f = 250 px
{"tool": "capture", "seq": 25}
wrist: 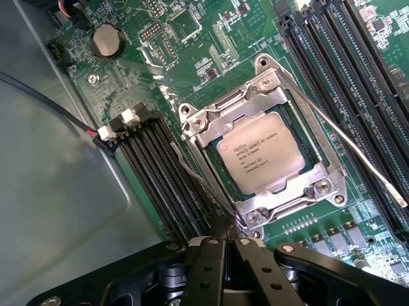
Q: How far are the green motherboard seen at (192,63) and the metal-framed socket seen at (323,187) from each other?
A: Best guess: 11.0cm.
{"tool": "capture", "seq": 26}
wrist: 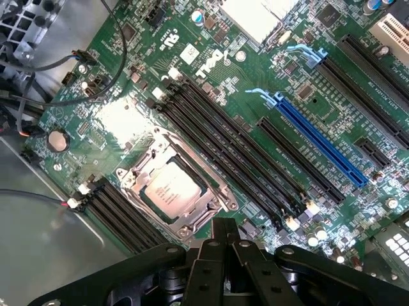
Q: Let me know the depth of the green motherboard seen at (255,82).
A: Its depth is about 19.8cm.
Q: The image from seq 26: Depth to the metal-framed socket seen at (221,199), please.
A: Estimated at 21.8cm.
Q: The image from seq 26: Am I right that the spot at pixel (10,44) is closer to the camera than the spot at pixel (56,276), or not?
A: no
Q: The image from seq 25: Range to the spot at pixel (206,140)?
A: The depth is 15.7cm.
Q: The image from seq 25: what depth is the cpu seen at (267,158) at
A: The cpu seen at (267,158) sits about 15.0cm away.
